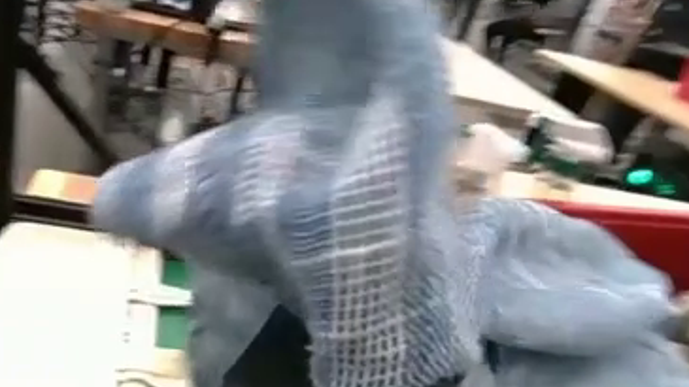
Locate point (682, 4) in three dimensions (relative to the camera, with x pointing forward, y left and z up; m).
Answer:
(3.937, -1.896, 1.067)

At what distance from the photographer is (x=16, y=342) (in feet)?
1.705

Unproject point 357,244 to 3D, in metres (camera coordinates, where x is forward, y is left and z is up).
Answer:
(0.083, -0.001, -0.007)

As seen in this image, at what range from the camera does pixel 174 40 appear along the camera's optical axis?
1.539 metres

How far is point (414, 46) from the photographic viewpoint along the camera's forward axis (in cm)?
9.8

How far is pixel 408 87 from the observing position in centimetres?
9.5

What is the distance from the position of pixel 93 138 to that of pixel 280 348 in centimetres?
61.0

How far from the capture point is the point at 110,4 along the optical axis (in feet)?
5.231

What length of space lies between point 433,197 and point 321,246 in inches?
0.69

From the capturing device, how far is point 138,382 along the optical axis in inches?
21.07

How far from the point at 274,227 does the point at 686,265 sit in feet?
2.306

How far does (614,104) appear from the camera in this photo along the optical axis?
129.91 inches

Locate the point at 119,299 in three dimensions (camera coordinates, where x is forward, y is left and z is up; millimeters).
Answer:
(628, 242, -113)

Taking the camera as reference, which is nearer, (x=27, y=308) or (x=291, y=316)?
(x=291, y=316)

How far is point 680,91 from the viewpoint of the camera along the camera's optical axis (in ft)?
10.971

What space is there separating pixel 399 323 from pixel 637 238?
2.117ft

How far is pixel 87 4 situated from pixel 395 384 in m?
1.713

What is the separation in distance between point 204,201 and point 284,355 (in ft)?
0.102

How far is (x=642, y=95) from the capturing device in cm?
321.0
